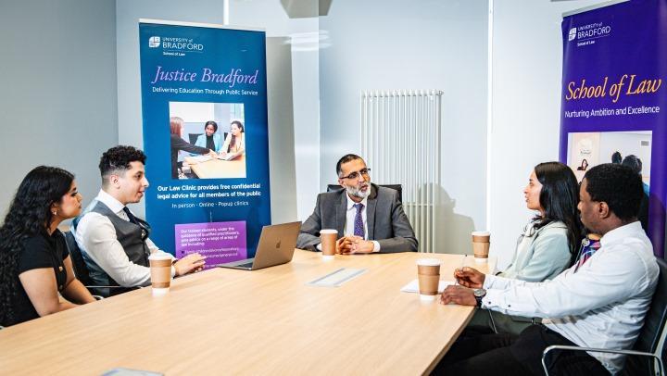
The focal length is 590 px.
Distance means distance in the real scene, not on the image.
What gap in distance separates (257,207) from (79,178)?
179cm

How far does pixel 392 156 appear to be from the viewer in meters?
5.36

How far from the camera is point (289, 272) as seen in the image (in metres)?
3.00

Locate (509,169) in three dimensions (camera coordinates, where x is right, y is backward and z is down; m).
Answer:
(1.51, -5.09, -0.15)

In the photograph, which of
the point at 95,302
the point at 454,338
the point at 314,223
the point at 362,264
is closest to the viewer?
the point at 454,338

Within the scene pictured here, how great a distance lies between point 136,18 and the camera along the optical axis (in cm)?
597

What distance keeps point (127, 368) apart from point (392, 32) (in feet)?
14.8

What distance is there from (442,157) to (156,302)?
3.52m

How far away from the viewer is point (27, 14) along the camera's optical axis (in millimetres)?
4863

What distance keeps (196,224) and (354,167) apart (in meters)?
1.60

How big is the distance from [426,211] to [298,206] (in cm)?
128

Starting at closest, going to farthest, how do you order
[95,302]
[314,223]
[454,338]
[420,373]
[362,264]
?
[420,373] → [454,338] → [95,302] → [362,264] → [314,223]

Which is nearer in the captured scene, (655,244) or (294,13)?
(655,244)

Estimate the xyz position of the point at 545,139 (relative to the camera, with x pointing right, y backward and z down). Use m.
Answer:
(1.76, -4.93, -0.40)

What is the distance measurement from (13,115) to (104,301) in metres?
3.03

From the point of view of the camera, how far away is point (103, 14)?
581 centimetres

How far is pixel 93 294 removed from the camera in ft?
10.0

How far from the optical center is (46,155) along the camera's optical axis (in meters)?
5.09

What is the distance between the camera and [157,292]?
2.56 meters

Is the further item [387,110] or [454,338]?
[387,110]

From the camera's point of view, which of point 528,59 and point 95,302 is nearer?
point 95,302

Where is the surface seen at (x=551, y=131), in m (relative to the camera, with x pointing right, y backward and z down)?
(1.80, -4.90, -0.46)

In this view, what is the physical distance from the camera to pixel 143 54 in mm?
4609
